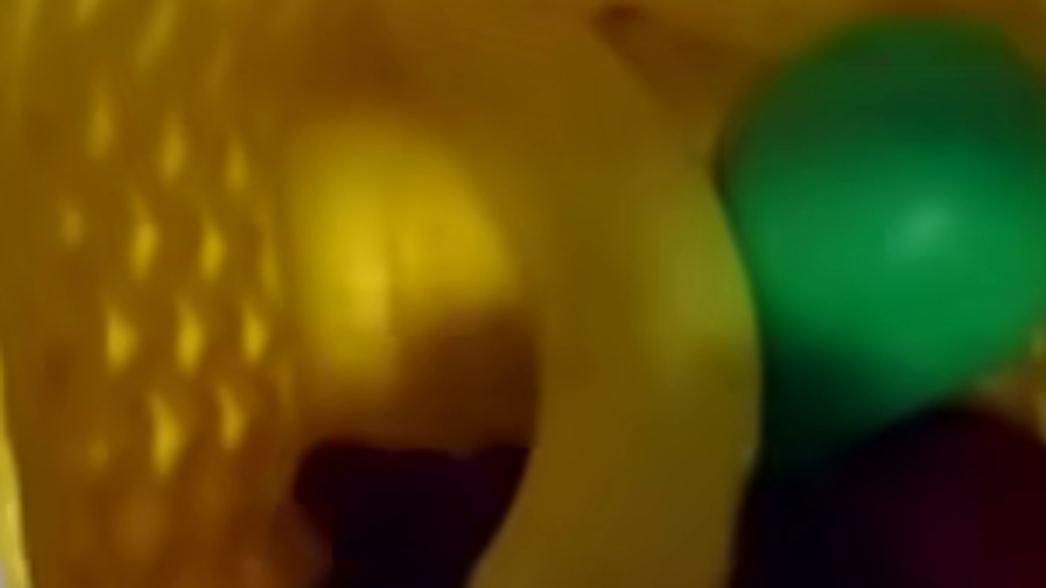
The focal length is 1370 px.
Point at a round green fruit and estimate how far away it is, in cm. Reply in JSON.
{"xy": [907, 222], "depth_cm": 19.3}
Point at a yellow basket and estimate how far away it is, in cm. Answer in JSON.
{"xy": [127, 292], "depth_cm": 16.7}
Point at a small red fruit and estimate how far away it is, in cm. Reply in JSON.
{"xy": [1002, 540], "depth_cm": 20.9}
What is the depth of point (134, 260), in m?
0.169
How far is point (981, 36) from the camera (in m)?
0.204
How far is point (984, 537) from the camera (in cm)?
20.9
